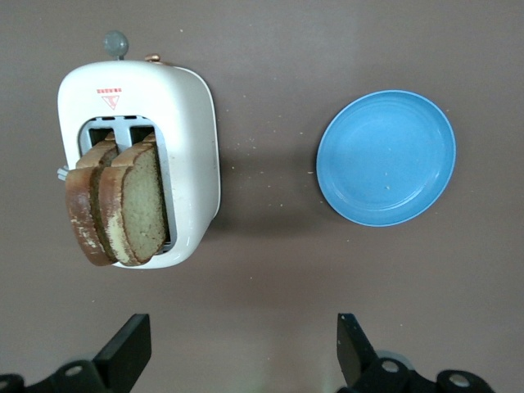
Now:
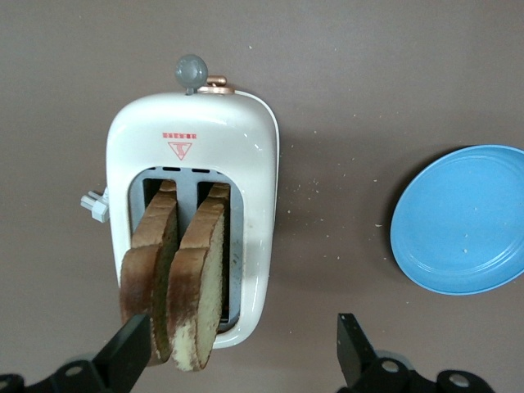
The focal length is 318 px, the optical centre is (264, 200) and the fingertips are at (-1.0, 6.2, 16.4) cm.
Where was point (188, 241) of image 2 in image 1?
[117, 162]
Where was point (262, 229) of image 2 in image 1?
[184, 160]
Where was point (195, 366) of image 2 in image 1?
[129, 255]
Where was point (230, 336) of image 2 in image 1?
[172, 255]
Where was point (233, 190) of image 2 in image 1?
[156, 130]
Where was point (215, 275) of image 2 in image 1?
[150, 198]
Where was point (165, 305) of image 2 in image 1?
[98, 203]
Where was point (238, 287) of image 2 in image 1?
[173, 211]
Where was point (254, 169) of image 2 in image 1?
[169, 112]
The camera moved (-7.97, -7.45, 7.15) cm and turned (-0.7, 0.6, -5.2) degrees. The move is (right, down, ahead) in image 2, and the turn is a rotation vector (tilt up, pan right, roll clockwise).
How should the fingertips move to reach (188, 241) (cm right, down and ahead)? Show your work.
Match in image 1: (117, 162)
Lens distortion: small
With the camera's turn undone = (117, 162) rotated by (0.7, -0.6, 5.2) degrees = (117, 144)
Parallax in y = 144 - 241 = -97 px
Pixels from centre = 144 - 200 = -56 px
Depth = (focal length · move down - pixels from centre · move ahead) / parallax = (318 · (-7.45) - (-56) · 7.15) / (-97) = (-2369.1 - (-400.4)) / (-97) = -1968.7 / (-97) = 20.3 cm
Right of the camera = (x - centre x) · depth / focal length = (188 - 264) · 20.3 / 318 = -4.9 cm
Down from the camera = (y - centre y) · depth / focal length = (241 - 200) · 20.3 / 318 = 2.6 cm
Offset = (right, down, depth) - fingertips = (-4.9, 2.6, 20.3) - (-1.0, 6.2, 16.4) = (-3.9, -3.6, 3.9) cm
Between the fingers? no
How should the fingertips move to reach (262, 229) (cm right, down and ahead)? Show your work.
Match in image 1: (184, 160)
Lens distortion: small
With the camera's turn undone = (184, 160) rotated by (0.7, -0.6, 5.2) degrees = (184, 149)
Parallax in y = 149 - 229 = -80 px
Pixels from centre = 149 - 200 = -51 px
Depth = (focal length · move down - pixels from centre · move ahead) / parallax = (318 · (-7.45) - (-51) · 7.15) / (-80) = (-2369.1 - (-364.65)) / (-80) = -2004.45 / (-80) = 25.1 cm
Right of the camera = (x - centre x) · depth / focal length = (262 - 264) · 25.1 / 318 = -0.2 cm
Down from the camera = (y - centre y) · depth / focal length = (229 - 200) · 25.1 / 318 = 2.3 cm
Offset = (right, down, depth) - fingertips = (-0.2, 2.3, 25.1) - (-1.0, 6.2, 16.4) = (0.8, -3.9, 8.7) cm
Between the fingers? no
